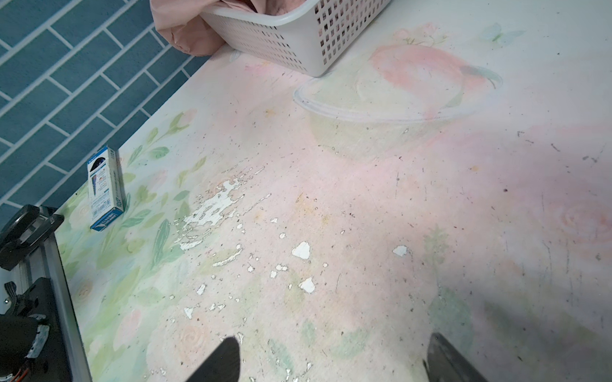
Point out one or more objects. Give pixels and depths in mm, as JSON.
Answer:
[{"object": "white basket", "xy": [314, 35], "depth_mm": 328}]

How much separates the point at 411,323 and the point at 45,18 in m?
0.681

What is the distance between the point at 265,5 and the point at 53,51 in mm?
393

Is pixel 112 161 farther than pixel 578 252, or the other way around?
pixel 112 161

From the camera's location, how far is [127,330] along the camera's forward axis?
30.0 centimetres

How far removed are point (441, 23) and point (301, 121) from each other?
0.236m

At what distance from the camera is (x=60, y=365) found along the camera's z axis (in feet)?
0.999

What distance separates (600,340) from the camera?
13.8 cm

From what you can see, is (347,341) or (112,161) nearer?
(347,341)

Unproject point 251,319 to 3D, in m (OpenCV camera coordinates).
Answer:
(-0.052, 0.120, 0.244)

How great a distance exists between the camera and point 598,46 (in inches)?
9.29

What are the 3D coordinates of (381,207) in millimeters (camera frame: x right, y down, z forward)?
(79, 17, 246)

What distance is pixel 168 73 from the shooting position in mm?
598

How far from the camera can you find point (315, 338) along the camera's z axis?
211mm

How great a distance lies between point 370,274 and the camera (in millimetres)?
219

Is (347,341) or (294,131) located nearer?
(347,341)

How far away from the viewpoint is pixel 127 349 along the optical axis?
287 millimetres

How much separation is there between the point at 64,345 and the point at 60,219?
243mm
